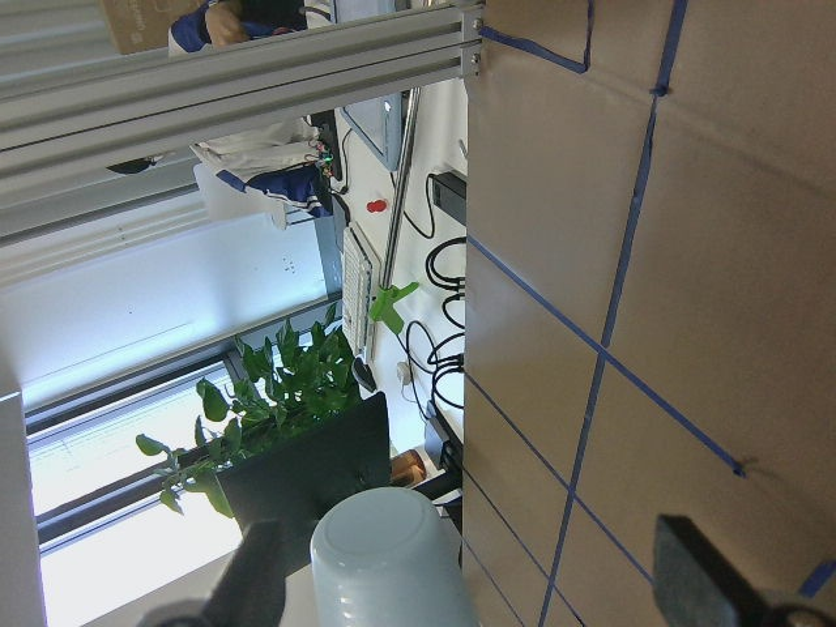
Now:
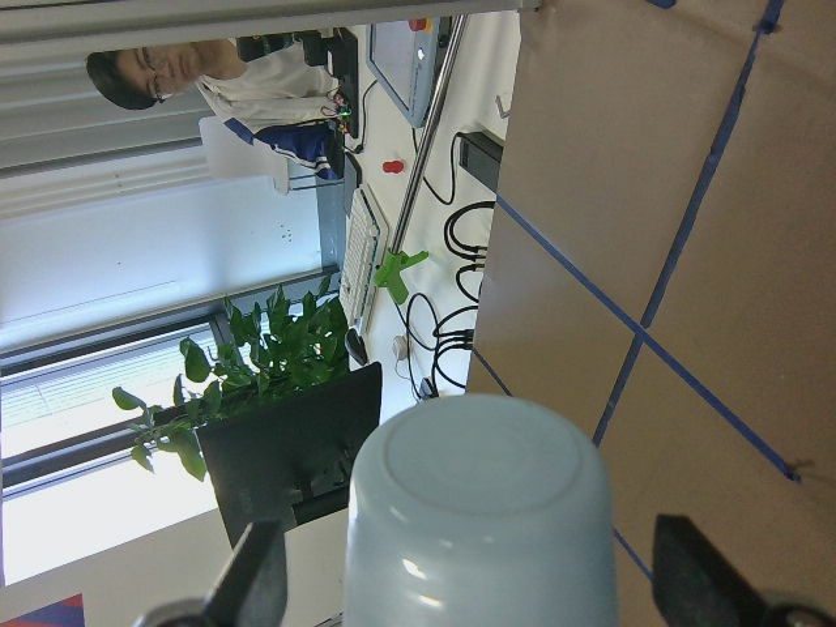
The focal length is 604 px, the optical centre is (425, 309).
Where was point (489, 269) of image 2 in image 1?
[469, 301]
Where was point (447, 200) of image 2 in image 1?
[428, 234]
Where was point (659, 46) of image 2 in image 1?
[580, 105]
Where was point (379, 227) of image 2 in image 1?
[371, 262]
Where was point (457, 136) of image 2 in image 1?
[429, 177]
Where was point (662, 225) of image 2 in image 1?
[606, 257]
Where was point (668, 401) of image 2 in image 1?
[634, 412]
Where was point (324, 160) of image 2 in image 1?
[315, 199]
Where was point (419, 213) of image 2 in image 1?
[405, 247]
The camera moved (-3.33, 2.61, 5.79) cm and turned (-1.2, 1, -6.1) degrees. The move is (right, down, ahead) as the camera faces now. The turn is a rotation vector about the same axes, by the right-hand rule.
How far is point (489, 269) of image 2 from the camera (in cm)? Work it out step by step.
In image 1: (469, 301)
Lens distortion: small
Without the rotation = (469, 301) rotated by (1.2, -1, 6.1) degrees = (460, 293)
Parallax in x = 460 − 489 = -29 px
Pixels from centre = 460 − 425 = 35 px
Depth = (focal length × move right − pixels from centre × move ahead) ÷ parallax = (604 × (-3.33) − 35 × 5.79) ÷ (-29) = (-2011.32 − 202.65) ÷ (-29) = -2213.97 ÷ (-29) = 76.3 cm
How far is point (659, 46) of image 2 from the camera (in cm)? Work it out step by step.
In image 1: (580, 105)
Lens distortion: small
Without the rotation = (580, 105) rotated by (1.2, -1, 6.1) degrees = (591, 109)
Parallax in x = 591 − 659 = -68 px
Pixels from centre = 591 − 425 = 166 px
Depth = (focal length × move right − pixels from centre × move ahead) ÷ parallax = (604 × (-3.33) − 166 × 5.79) ÷ (-68) = (-2011.32 − 961.14) ÷ (-68) = -2972.46 ÷ (-68) = 43.7 cm
